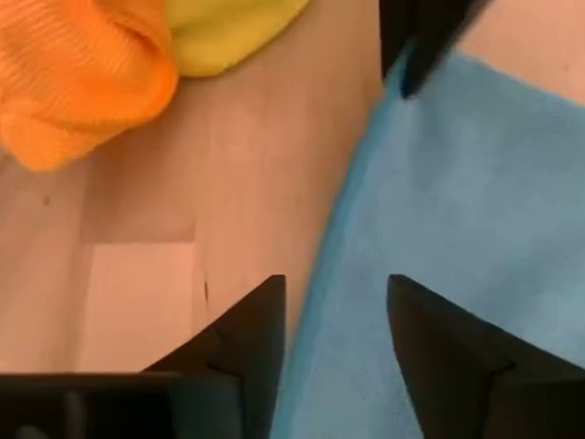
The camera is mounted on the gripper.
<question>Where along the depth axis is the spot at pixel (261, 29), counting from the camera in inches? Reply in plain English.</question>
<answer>The picture puts the spot at pixel (261, 29) at a depth of 7.0 inches.</answer>
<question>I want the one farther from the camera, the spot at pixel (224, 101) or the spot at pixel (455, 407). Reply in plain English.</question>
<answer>Of the two, the spot at pixel (224, 101) and the spot at pixel (455, 407), the farther is the spot at pixel (224, 101).</answer>
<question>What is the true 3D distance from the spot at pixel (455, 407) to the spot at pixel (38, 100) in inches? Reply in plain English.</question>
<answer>Straight-line distance, the spot at pixel (455, 407) to the spot at pixel (38, 100): 5.7 inches.</answer>
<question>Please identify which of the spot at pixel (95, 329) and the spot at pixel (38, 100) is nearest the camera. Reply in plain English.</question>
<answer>Out of the spot at pixel (95, 329) and the spot at pixel (38, 100), closest to the camera is the spot at pixel (38, 100).</answer>
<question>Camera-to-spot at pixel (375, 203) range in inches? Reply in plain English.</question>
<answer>The distance from the camera to the spot at pixel (375, 203) is 6.6 inches.</answer>
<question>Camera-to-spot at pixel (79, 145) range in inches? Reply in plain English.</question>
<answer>The range from the camera to the spot at pixel (79, 145) is 5.4 inches.</answer>
